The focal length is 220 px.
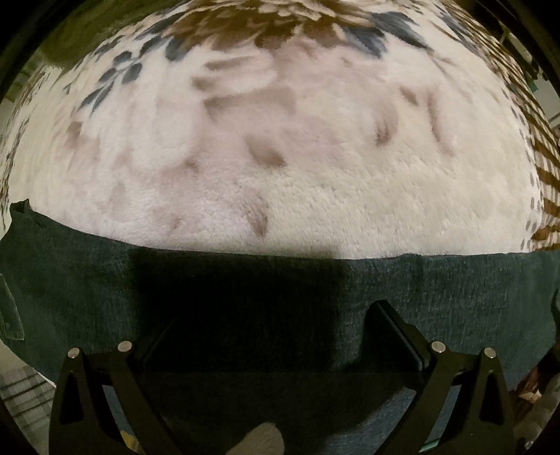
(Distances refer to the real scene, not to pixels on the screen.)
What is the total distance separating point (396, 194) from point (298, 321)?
74mm

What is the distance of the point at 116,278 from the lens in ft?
0.300

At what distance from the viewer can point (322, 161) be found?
0.092 m

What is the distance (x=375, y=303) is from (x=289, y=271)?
0.043 m

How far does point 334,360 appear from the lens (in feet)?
0.300

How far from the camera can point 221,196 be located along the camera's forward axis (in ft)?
0.305

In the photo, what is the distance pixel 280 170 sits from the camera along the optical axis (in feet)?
0.303

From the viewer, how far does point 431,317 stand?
0.293ft

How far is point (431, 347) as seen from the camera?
2.51 inches

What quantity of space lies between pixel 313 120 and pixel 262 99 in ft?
0.092

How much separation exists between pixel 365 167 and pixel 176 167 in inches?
3.57

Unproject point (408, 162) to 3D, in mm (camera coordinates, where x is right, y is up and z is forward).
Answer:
(64, 37, 90)

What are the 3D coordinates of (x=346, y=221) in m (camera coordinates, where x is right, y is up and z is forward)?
(0.028, 0.006, 0.091)

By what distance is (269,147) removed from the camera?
0.303 feet
